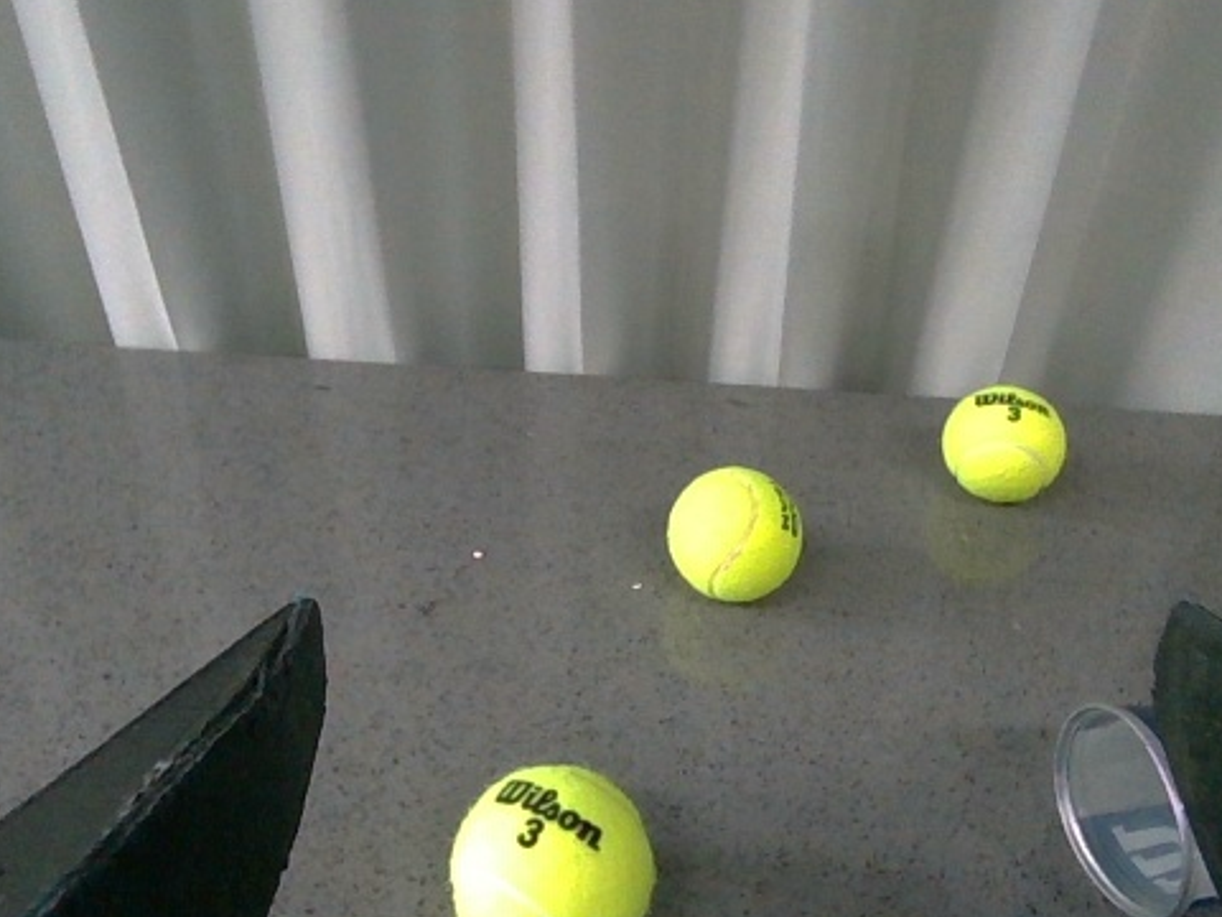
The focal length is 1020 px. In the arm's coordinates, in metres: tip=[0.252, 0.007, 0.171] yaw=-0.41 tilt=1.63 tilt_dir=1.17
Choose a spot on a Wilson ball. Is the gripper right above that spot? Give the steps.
Wilson ball: at (548, 869)
Going straight down, the gripper lands: below the image
Offset right in the image ≈ -0.032 m
Offset up in the image ≈ 0.143 m
Image right, in the arm's axes = (cos(yaw), sin(yaw)) = (cos(-0.41), sin(-0.41)) = (0.917, -0.399)
Image up, in the arm's axes = (-sin(yaw), cos(yaw)) = (0.399, 0.917)
Move = offset right * image right + offset up * image up = -0.032 * (0.917, -0.399) + 0.143 * (0.399, 0.917) = (0.028, 0.144) m
Goal = tip + move = (0.252, 0.007) + (0.028, 0.144) = (0.280, 0.151) m
Distance to move = sqrt(0.028^2 + 0.144^2) = 0.147 m
Lined up (within 0.02 m)? 0.147 >= 0.02, so no
